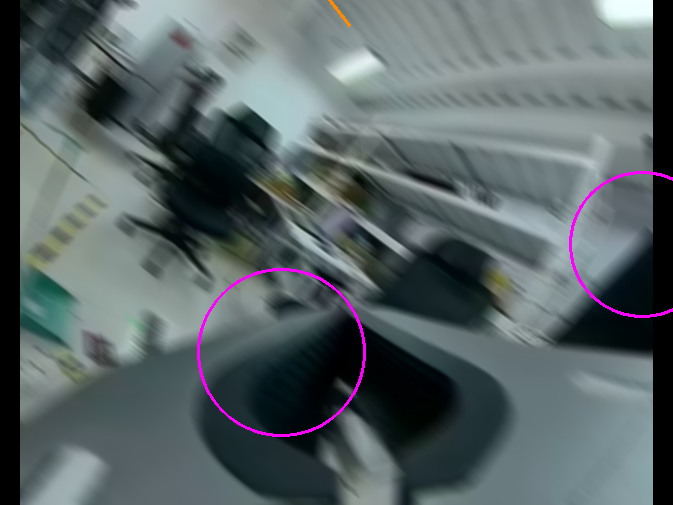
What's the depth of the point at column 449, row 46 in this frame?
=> 6.4 feet
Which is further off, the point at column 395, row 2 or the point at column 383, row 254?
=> the point at column 383, row 254
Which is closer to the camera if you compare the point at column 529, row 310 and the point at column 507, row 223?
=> the point at column 529, row 310
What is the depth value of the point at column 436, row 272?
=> 4.1 feet
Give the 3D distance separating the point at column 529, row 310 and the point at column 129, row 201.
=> 8.6 feet
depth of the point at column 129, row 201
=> 5.6 feet
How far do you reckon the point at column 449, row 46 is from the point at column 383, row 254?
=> 8.7 feet
